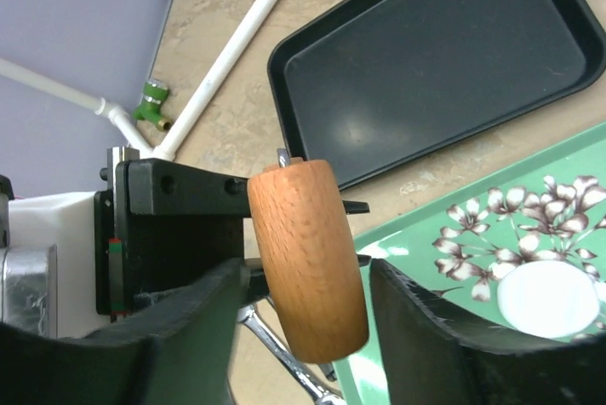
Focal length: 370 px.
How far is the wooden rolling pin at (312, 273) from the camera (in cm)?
12.0
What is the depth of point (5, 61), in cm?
54.9
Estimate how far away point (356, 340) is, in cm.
11.8
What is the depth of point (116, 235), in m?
0.145
